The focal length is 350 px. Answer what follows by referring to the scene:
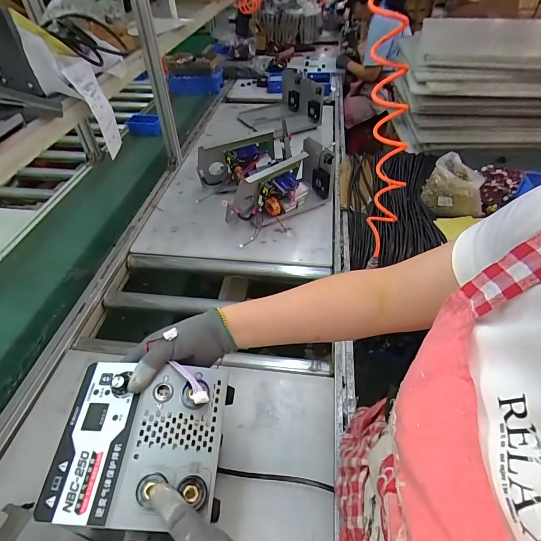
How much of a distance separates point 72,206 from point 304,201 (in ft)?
2.688

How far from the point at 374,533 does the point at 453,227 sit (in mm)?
903

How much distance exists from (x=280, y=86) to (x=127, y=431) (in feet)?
6.349

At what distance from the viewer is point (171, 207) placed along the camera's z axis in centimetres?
113.2

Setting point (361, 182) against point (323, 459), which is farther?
point (361, 182)

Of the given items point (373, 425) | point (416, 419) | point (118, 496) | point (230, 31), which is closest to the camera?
point (416, 419)

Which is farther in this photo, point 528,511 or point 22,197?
point 22,197

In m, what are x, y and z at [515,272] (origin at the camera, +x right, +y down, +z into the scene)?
(0.160, 0.001, 0.226)

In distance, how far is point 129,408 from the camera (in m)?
0.378

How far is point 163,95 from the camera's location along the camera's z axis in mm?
1129

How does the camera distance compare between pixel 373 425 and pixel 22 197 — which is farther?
pixel 22 197

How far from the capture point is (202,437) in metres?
0.367

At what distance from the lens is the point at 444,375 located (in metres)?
0.242

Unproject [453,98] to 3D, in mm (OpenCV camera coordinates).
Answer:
(670, -630, 1266)

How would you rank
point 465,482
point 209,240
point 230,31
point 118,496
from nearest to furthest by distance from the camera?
1. point 465,482
2. point 118,496
3. point 209,240
4. point 230,31

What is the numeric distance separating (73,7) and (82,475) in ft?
3.579

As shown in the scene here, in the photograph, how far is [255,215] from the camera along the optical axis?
1.056 m

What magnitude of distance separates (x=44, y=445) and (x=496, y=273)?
2.427 ft

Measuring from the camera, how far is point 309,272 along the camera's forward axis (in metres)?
0.972

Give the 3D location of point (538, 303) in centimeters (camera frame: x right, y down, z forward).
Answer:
(16.2, 2.0, 20.9)

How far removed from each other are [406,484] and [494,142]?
1.481 m

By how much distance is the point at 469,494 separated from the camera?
0.631 feet

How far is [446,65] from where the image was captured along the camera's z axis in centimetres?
127.8
